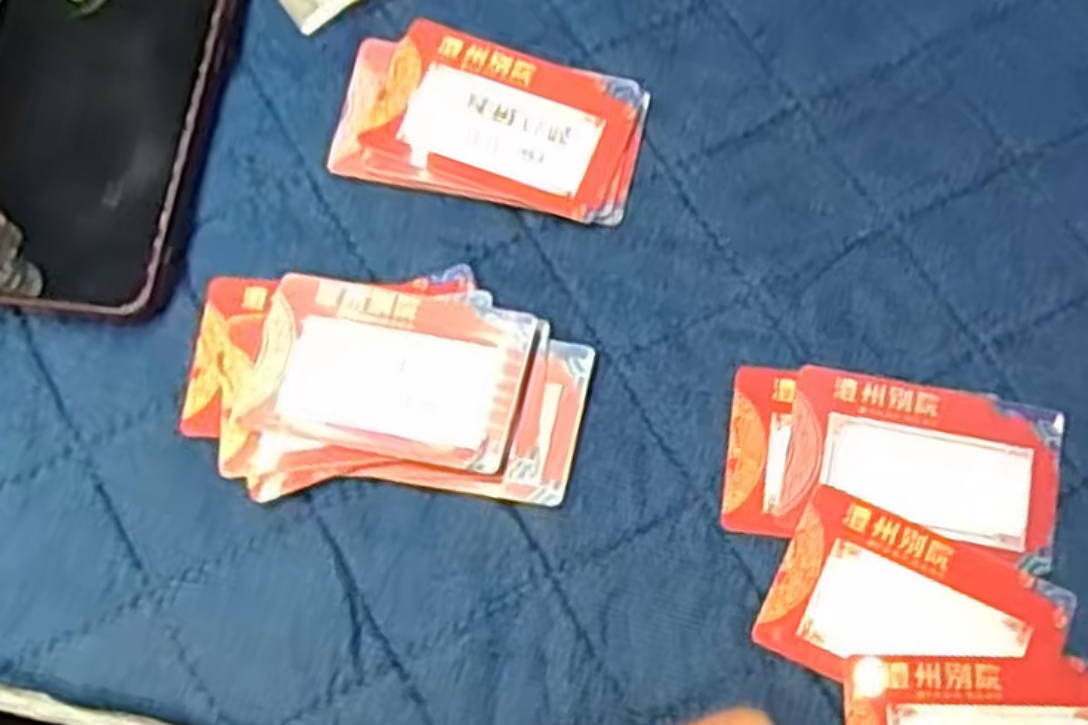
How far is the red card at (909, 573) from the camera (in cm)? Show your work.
Edge pixels: (784, 549), (1059, 653)
True span: about 8.8 cm
Span in pixels = sqrt((1059 - 784)^2 + (653 - 549)^2) = 294 px
Focal length: about 1030 px
Depth = focal length * true span / span in pixels = 1030 * 8.8 / 294 = 30.8 cm
